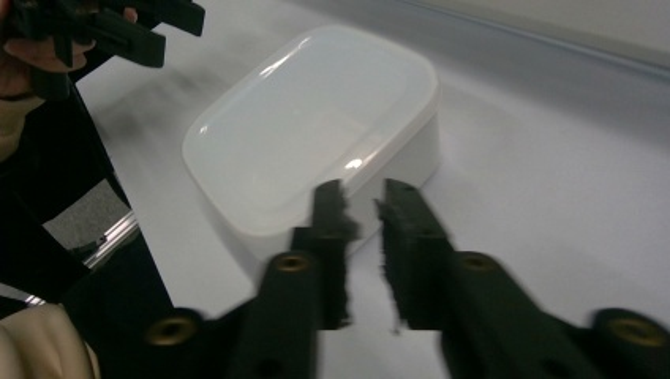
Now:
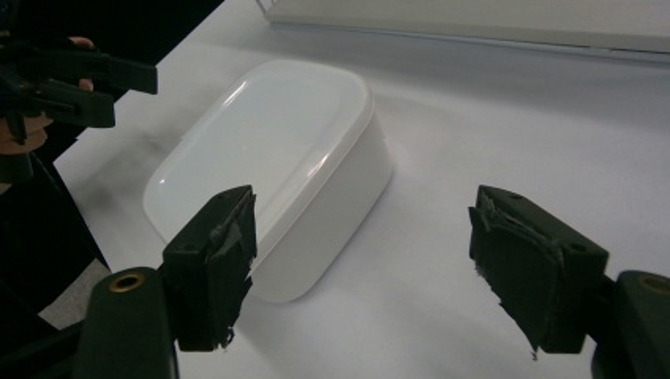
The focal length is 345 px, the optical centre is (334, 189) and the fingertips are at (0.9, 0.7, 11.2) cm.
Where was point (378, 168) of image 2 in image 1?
[428, 157]
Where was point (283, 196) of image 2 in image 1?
[336, 174]
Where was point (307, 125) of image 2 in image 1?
[366, 105]
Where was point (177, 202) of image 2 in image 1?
[220, 153]
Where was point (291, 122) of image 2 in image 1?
[349, 98]
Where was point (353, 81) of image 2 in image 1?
[423, 68]
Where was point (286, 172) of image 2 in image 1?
[340, 150]
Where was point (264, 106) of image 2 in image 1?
[321, 74]
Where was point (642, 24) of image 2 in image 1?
out of view
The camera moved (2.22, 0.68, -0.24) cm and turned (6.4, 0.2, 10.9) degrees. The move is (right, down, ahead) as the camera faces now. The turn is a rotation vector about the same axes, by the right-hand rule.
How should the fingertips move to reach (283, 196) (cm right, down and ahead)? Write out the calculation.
Same point in image 1: (336, 174)
Lens distortion: small
Without the rotation = (336, 174) rotated by (-6.4, -0.2, -10.9) degrees = (336, 212)
Disparity in x = 336 - 283 = 53 px
Pixels from centre = 336 - 334 = 2 px
Depth = (focal length * move right - pixels from centre * move ahead) / disparity = (345 * 2.22 - 2 * (-0.24)) / 53 = (765.9 - (-0.48)) / 53 = 766.38 / 53 = 14.5 cm
Right of the camera = (x - centre x) * depth / focal length = (283 - 334) * 14.5 / 345 = -2.1 cm
Down from the camera = (y - centre y) * depth / focal length = (196 - 189) * 14.5 / 345 = 0.3 cm
From the fingertips = (right, down, depth) - fingertips = (-2.1, 0.3, 14.5) - (0.9, 0.7, 11.2) = (-3.0, -0.4, 3.3) cm
If I closed now, would that point be between the fingertips? no
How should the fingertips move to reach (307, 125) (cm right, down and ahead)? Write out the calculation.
Same point in image 1: (366, 105)
Lens distortion: small
Without the rotation = (366, 105) rotated by (-6.4, -0.2, -10.9) degrees = (352, 140)
Disparity in x = 352 - 307 = 45 px
Pixels from centre = 352 - 334 = 18 px
Depth = (focal length * move right - pixels from centre * move ahead) / disparity = (345 * 2.22 - 18 * (-0.24)) / 45 = (765.9 - (-4.32)) / 45 = 770.22 / 45 = 17.1 cm
Right of the camera = (x - centre x) * depth / focal length = (307 - 334) * 17.1 / 345 = -1.3 cm
Down from the camera = (y - centre y) * depth / focal length = (125 - 189) * 17.1 / 345 = -3.2 cm
From the fingertips = (right, down, depth) - fingertips = (-1.3, -3.2, 17.1) - (0.9, 0.7, 11.2) = (-2.2, -3.9, 5.9) cm
If I closed now, would that point be between the fingertips? no
